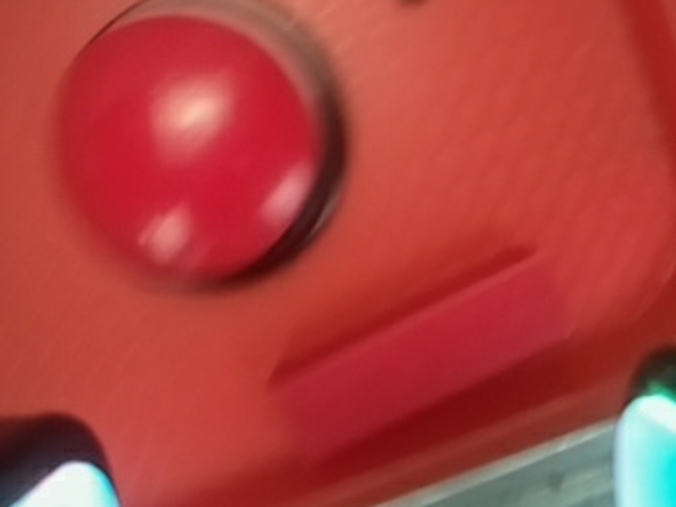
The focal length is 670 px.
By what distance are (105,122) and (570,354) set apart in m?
0.15

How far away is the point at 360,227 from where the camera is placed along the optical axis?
0.21 meters

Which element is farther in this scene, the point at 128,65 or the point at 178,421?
the point at 178,421

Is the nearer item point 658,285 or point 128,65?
point 128,65

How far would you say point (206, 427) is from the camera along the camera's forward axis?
0.715 feet

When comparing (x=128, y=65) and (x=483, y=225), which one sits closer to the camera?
(x=128, y=65)

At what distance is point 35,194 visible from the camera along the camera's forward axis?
0.682 feet

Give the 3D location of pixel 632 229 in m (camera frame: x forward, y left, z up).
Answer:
(0.206, -0.093, 0.007)

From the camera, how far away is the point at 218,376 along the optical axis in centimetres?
21.5

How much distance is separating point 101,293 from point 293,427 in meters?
0.07

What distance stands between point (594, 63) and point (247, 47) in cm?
10.7

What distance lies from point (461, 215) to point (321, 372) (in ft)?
0.21

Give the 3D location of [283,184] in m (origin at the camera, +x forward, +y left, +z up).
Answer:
(0.175, 0.014, 0.018)

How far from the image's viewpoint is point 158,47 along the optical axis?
0.17 meters

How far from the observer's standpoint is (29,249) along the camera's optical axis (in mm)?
210

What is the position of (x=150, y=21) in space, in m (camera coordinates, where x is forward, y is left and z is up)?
(0.170, 0.049, 0.060)

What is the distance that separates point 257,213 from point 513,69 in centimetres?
9.1

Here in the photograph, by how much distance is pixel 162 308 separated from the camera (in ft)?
0.70

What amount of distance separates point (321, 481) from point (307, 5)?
14.8cm

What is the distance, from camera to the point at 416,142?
0.666 feet

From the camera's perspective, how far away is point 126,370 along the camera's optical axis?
216 millimetres
